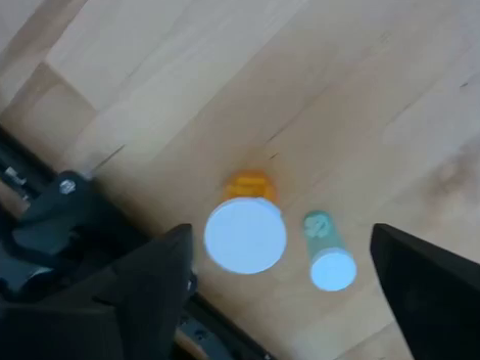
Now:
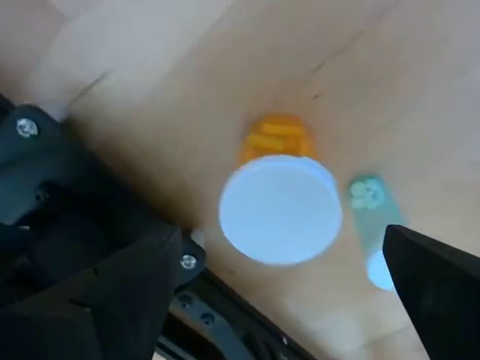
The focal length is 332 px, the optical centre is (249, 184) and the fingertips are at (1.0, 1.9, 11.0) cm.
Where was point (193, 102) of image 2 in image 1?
[186, 163]
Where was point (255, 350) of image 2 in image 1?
out of view
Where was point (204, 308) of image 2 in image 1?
[198, 325]
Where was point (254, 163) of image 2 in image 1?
[227, 203]
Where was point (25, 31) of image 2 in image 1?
[68, 120]
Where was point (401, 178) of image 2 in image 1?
[341, 213]
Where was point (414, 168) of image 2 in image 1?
[349, 205]
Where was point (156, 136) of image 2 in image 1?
[159, 189]
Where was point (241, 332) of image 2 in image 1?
[230, 347]
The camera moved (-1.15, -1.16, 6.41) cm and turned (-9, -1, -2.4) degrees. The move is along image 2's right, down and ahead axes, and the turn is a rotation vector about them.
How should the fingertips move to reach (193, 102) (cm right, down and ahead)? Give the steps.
Same point in image 1: (186, 163)
Lens distortion: small
With the camera's turn undone = (186, 163) rotated by (9, 1, 2.4) degrees = (193, 107)
Disparity in y = 107 - 102 = 5 px, too small to triangulate
Estimated depth: about 17.2 cm
Right of the camera = (x - centre x) * depth / focal length = (193 - 249) * 17.2 / 332 = -2.9 cm
Down from the camera = (y - centre y) * depth / focal length = (102 - 184) * 17.2 / 332 = -4.2 cm
Offset = (right, down, depth) - fingertips = (-2.9, -4.2, 17.2) - (1.0, 1.9, 11.0) = (-3.9, -6.1, 6.2) cm
Is that point where the fingertips would close? no
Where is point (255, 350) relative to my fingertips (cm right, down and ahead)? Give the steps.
Same point in image 1: out of view, so can't triangulate
Estimated depth: about 22.4 cm
Right of the camera = (x - centre x) * depth / focal length = (255 - 249) * 22.4 / 332 = 0.4 cm
Down from the camera = (y - centre y) * depth / focal length = (350 - 184) * 22.4 / 332 = 11.2 cm
Offset = (right, down, depth) - fingertips = (0.4, 11.2, 22.4) - (1.0, 1.9, 11.0) = (-0.6, 9.3, 11.4) cm
Is that point where the fingertips would close? no
